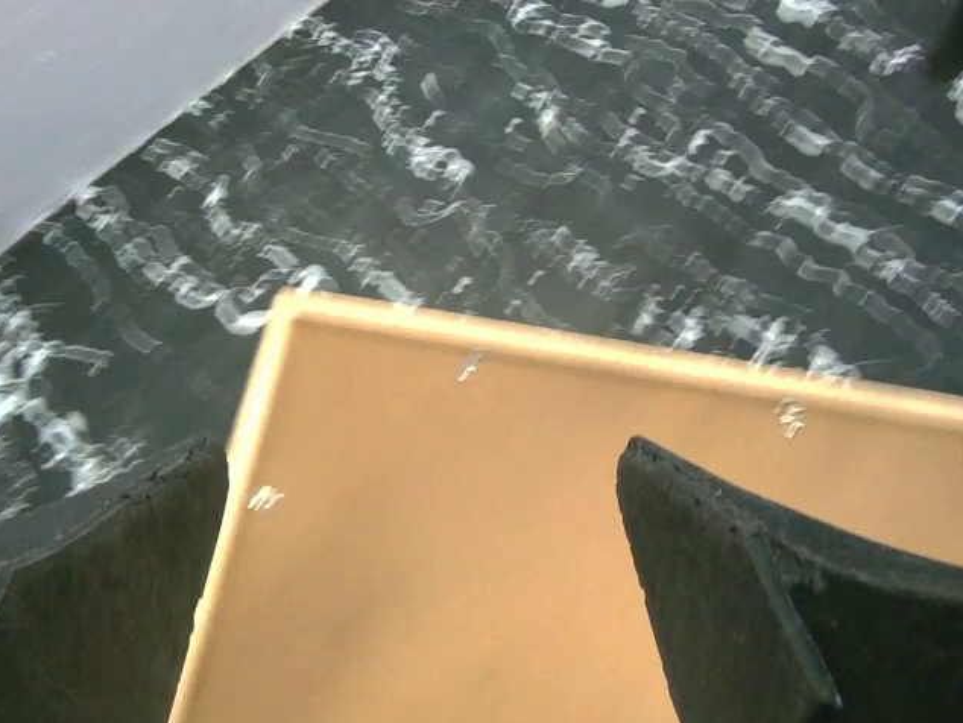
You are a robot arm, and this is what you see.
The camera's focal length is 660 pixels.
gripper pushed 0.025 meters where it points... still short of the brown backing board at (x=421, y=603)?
Yes
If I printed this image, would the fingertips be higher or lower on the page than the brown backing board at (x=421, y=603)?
Higher
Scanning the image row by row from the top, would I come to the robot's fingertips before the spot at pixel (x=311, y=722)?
Yes
